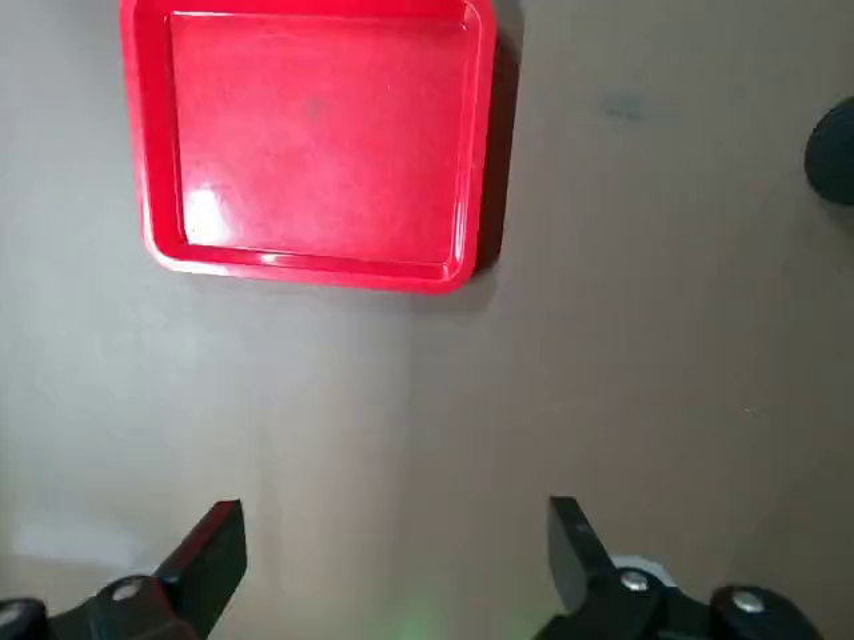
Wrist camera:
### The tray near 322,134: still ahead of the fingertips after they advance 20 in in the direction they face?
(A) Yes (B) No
(B) No

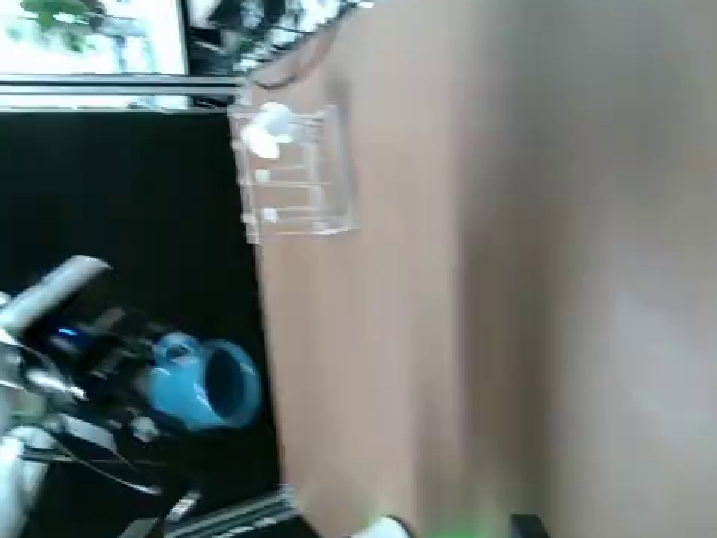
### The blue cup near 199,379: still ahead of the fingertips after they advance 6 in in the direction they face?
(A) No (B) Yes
(B) Yes

